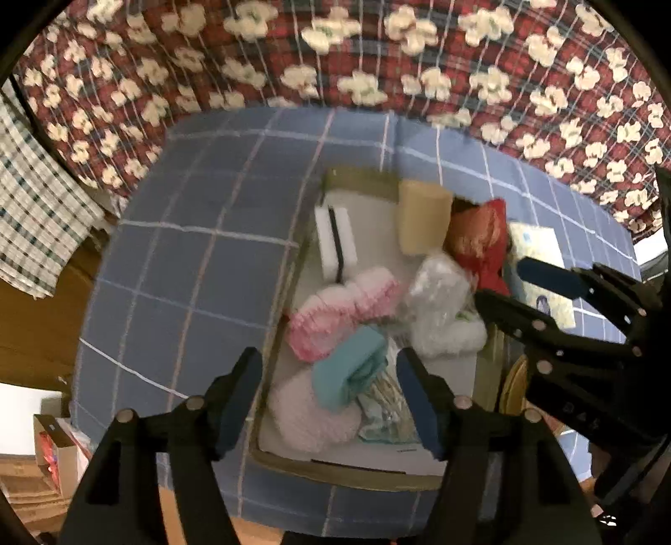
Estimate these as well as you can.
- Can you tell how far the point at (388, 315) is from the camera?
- 20.1 cm
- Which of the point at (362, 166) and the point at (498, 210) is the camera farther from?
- the point at (362, 166)
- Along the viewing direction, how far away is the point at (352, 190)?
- 27.7 cm
